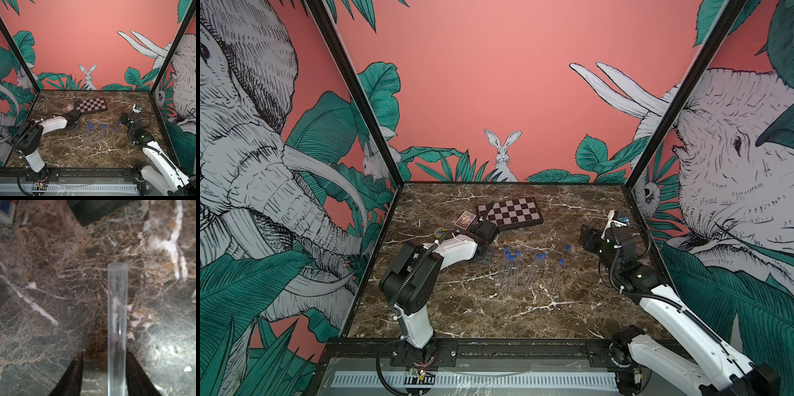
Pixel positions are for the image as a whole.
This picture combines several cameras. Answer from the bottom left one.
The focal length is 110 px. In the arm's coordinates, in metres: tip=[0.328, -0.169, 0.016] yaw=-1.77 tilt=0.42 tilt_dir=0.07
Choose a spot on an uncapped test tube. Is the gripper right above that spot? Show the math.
Uncapped test tube: at (117, 318)
Spot straight below the gripper: (102, 354)
Gap right in the image ≈ 0.013 m
Gap up in the image ≈ 0.031 m
Image right, in the arm's axes = (cos(yaw), sin(yaw)) = (cos(-1.77), sin(-1.77)) = (-0.198, -0.980)
Image up, in the arm's axes = (-sin(yaw), cos(yaw)) = (0.980, -0.198)
Move = gap right × image right + gap up × image up = 0.013 × (-0.198, -0.980) + 0.031 × (0.980, -0.198) = (0.028, -0.019) m
Goal = tip + move = (0.328, -0.169) + (0.028, -0.019) = (0.356, -0.188) m
Length of the move = √(0.028² + (-0.019)²) = 0.034 m
Lined up (within 0.02 m)? 0.034 ≥ 0.02, so no
